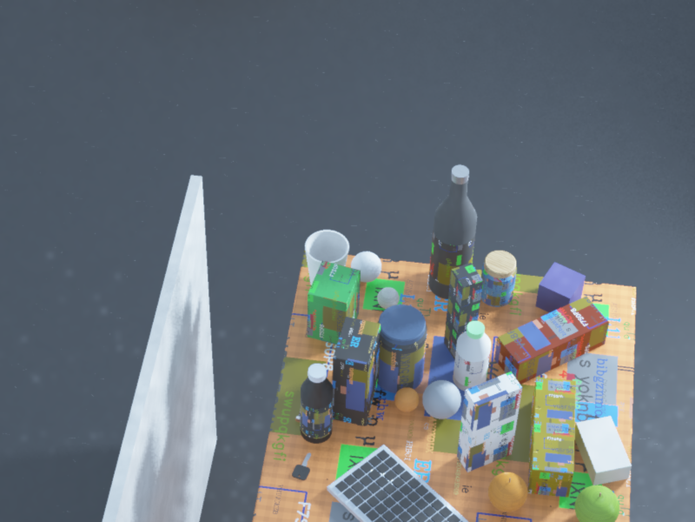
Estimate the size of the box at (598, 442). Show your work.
Actual span ≈ 11.3 cm
Edges: (590, 420), (614, 480)
Span in pixels = √((614 − 590)² + (480 − 420)²) = 65 px
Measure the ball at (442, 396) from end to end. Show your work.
Actual span ≈ 6.3 cm
Edges: (433, 416), (449, 383)
Span in pixels = √((449 − 433)² + (416 − 383)²) = 37 px
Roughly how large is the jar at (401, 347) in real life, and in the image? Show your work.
Actual span ≈ 15.0 cm
Edges: (401, 387), (402, 305)
Span in pixels = √((402 − 401)² + (387 − 305)²) = 82 px
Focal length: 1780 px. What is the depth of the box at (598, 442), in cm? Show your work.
Depth = focal length × actual span / span in pixels = 1780 × 11.3 / 65 = 309.4 cm
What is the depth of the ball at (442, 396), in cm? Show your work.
Depth = focal length × actual span / span in pixels = 1780 × 6.3 / 37 = 303.1 cm
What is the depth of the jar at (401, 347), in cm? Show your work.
Depth = focal length × actual span / span in pixels = 1780 × 15.0 / 82 = 325.6 cm
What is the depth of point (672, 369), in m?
4.033
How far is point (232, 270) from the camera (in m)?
4.195
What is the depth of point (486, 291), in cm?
324.4
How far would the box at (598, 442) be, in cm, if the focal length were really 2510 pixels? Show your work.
Depth = focal length × actual span / span in pixels = 2510 × 11.3 / 65 = 436.4 cm
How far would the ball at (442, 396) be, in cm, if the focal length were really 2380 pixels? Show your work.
Depth = focal length × actual span / span in pixels = 2380 × 6.3 / 37 = 405.2 cm
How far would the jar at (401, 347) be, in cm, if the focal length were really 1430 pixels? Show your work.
Depth = focal length × actual span / span in pixels = 1430 × 15.0 / 82 = 261.6 cm
